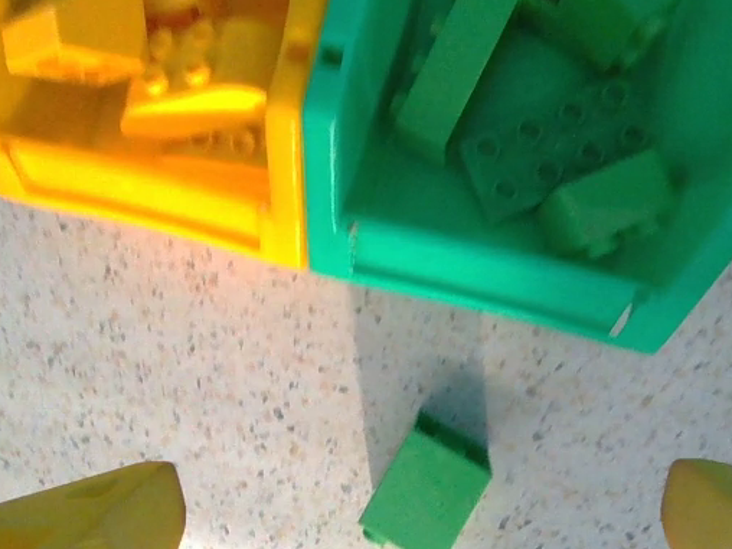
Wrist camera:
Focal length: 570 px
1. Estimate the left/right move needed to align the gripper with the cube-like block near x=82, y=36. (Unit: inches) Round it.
Roughly 4in left for the cube-like block near x=82, y=36.
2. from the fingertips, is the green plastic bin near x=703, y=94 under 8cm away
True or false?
false
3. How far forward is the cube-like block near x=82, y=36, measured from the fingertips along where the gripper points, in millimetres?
121mm or so.
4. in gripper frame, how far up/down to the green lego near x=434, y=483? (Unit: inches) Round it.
Move the gripper 3in down.
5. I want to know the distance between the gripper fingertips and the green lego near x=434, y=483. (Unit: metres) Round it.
About 0.10m from the green lego near x=434, y=483.
